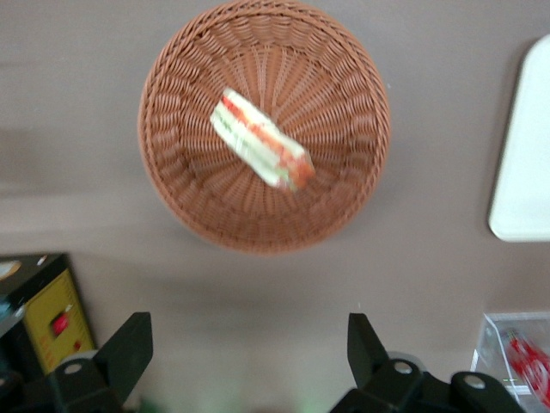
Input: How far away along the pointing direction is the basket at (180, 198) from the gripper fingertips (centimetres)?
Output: 27.0
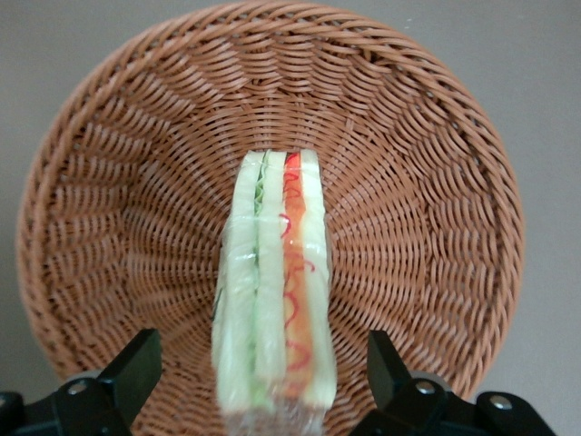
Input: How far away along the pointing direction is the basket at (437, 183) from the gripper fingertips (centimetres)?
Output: 7.7
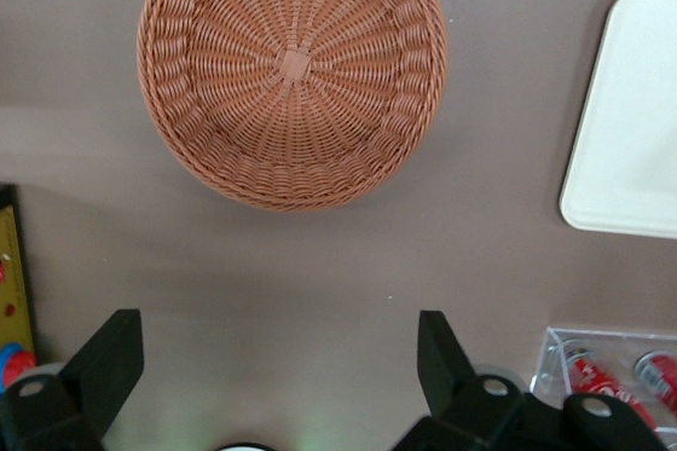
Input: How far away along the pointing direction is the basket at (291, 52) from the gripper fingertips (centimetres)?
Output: 34.3
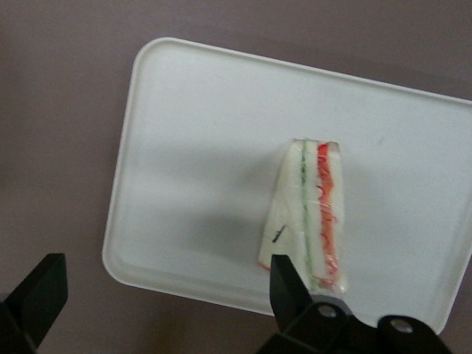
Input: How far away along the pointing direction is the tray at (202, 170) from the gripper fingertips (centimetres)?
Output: 19.9
